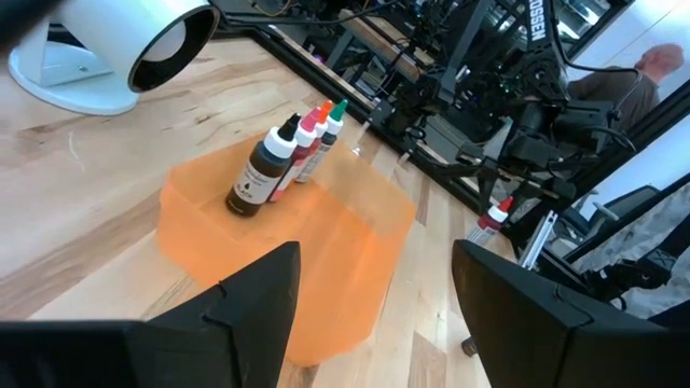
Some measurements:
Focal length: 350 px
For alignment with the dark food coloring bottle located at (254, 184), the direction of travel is left.
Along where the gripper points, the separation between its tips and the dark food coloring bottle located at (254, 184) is 22 centimeters.
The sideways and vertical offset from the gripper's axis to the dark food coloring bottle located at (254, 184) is 10 centimeters to the left and 5 centimeters down.
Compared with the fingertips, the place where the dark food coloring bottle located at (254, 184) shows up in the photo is higher.
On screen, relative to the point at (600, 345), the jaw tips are higher.
